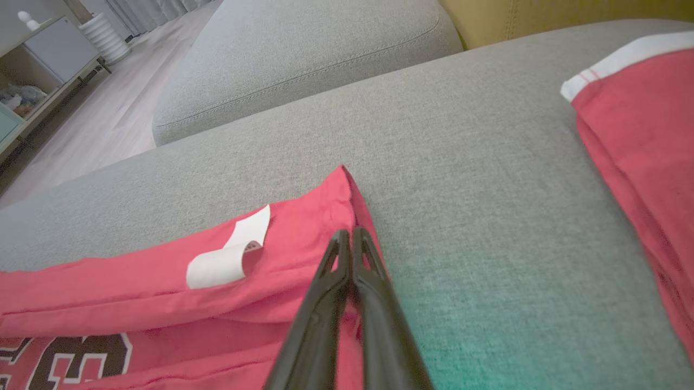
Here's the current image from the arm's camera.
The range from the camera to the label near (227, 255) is 11.9 cm.
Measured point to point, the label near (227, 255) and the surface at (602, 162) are 18.4 cm apart.
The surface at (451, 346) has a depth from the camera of 10.7 cm.
